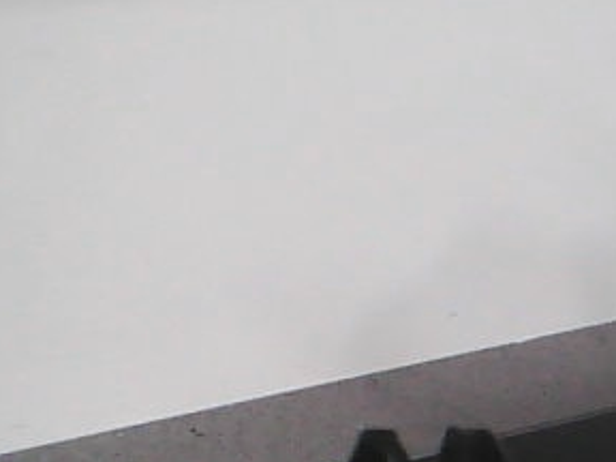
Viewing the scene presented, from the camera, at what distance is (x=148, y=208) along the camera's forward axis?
529 mm

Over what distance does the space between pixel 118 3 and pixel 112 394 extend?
0.199 metres

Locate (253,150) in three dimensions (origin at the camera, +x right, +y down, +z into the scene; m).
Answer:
(-0.027, -0.040, 0.533)

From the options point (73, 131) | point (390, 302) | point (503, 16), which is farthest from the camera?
point (390, 302)

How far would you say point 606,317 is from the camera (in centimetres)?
62.6

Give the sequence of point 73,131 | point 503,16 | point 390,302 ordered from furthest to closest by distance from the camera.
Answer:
point 390,302, point 503,16, point 73,131

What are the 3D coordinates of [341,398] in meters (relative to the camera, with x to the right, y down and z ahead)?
(0.018, 0.090, 0.569)

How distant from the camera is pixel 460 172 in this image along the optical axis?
56.7 cm

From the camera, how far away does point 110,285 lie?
0.537m

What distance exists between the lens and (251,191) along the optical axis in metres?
0.540

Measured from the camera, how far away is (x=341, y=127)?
0.541 m

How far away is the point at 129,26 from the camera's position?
498 mm

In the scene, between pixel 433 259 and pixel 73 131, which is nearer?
pixel 73 131

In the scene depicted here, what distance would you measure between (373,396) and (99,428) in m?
0.142

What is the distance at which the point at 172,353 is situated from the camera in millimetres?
558

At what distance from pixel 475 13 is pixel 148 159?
18.2 cm

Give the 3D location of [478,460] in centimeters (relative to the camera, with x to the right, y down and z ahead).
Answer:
(1.6, 2.2, 10.2)

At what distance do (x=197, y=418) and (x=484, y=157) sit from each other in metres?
0.206

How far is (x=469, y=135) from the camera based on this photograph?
562 millimetres

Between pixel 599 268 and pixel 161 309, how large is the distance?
25.5 cm

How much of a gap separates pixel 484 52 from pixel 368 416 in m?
0.200

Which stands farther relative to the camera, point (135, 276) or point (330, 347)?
point (330, 347)
